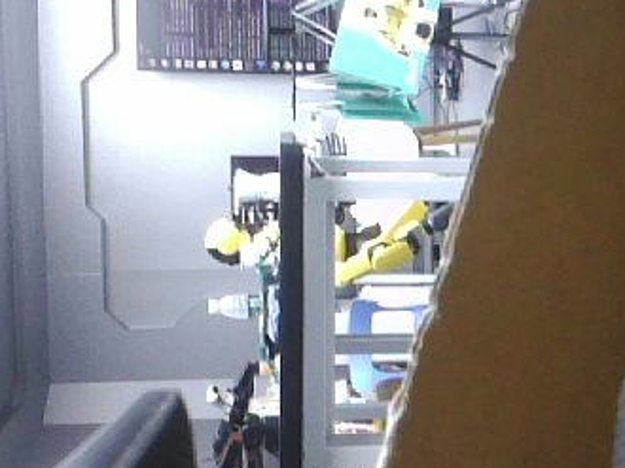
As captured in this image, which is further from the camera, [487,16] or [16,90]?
[16,90]

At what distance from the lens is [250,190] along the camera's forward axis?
2820 mm

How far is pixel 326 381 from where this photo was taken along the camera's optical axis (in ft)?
6.26

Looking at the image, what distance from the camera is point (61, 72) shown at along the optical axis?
193.43 inches

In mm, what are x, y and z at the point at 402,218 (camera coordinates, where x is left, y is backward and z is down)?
(-320, -3312, -54)

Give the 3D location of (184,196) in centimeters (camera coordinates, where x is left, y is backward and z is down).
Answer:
(67.2, -503.5, -20.3)

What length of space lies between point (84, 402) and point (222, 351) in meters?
0.80

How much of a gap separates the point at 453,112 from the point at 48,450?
8.873ft

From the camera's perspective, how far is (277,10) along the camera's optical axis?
3173 millimetres

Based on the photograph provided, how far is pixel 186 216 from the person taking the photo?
5063 millimetres

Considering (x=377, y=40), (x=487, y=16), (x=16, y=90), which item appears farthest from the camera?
(x=16, y=90)

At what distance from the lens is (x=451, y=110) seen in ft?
14.96

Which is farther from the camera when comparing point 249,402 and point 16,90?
point 16,90

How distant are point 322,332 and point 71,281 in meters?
3.52

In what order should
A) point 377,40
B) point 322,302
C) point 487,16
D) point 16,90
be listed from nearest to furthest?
point 322,302
point 377,40
point 487,16
point 16,90

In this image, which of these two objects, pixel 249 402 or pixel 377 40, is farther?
pixel 377 40

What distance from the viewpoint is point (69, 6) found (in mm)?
4847

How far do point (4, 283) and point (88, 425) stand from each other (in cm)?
92.9

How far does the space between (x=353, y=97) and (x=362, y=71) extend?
0.21 m

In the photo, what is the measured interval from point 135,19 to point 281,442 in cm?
343.2

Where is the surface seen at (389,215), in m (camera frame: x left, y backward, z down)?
(-0.283, -3.445, -0.070)

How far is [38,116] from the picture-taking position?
16.290ft

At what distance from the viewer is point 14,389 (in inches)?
203.30
